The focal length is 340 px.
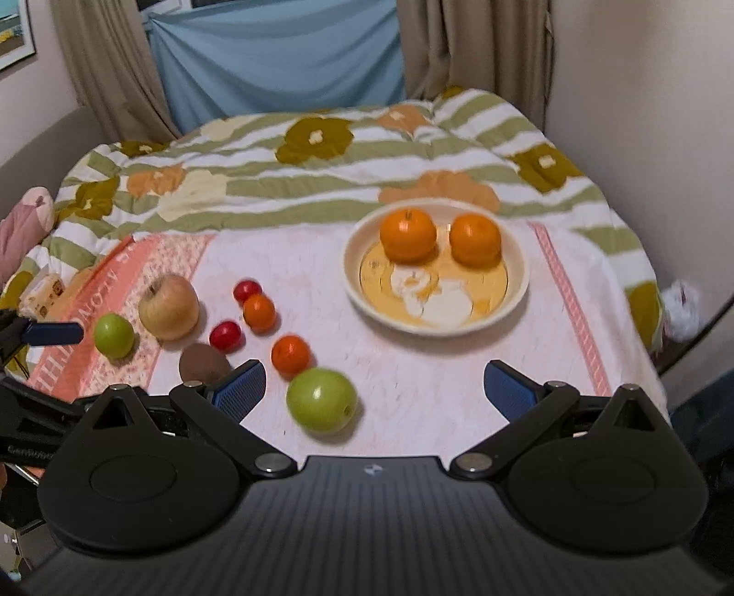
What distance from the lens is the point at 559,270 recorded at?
360mm

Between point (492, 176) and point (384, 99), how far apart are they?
2.938 feet

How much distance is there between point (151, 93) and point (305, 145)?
0.941 m

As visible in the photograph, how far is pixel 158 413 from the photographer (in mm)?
75

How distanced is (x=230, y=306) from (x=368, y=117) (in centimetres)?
102.8

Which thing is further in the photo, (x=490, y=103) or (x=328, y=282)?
(x=490, y=103)

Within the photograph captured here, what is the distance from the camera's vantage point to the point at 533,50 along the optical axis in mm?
1050

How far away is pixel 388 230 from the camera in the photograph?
364mm

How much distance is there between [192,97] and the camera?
1.324 metres

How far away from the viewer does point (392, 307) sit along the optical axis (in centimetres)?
34.0

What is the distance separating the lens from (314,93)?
54.39 inches

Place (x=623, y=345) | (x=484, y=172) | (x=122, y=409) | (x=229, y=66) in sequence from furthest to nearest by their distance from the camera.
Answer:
(x=229, y=66) → (x=484, y=172) → (x=623, y=345) → (x=122, y=409)

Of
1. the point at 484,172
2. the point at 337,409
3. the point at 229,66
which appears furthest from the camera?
the point at 229,66

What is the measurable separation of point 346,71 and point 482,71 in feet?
1.967

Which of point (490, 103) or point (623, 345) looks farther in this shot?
point (490, 103)

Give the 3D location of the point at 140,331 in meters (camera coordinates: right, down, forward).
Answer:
(-0.284, 0.061, 0.348)

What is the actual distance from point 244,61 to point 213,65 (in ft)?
0.504

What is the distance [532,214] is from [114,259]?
2.695 feet

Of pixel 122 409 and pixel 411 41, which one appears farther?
pixel 411 41

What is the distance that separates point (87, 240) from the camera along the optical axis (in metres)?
0.773

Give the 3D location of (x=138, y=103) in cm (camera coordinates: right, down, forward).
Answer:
(-107.1, -82.0, 113.9)

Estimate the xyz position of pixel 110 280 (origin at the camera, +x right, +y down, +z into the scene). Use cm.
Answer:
(-38.6, -0.1, 40.0)

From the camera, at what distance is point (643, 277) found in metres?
0.532
